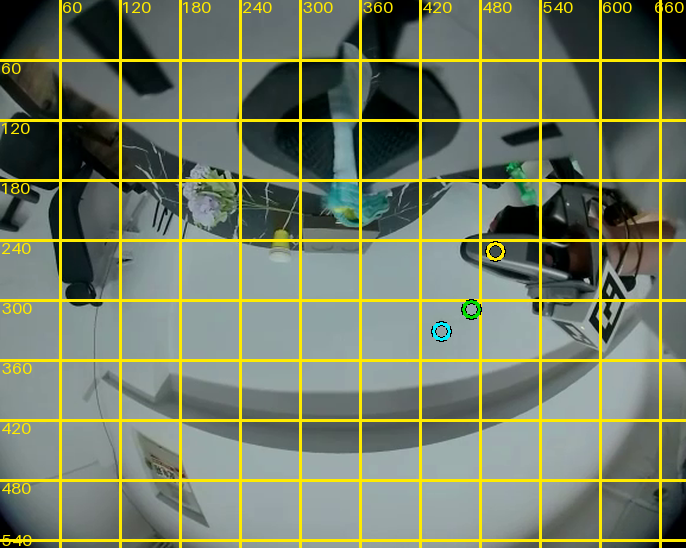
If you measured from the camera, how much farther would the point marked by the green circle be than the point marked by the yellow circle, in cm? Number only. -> 54.9
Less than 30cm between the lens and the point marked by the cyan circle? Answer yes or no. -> no
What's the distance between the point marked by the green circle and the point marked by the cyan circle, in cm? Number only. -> 17.3
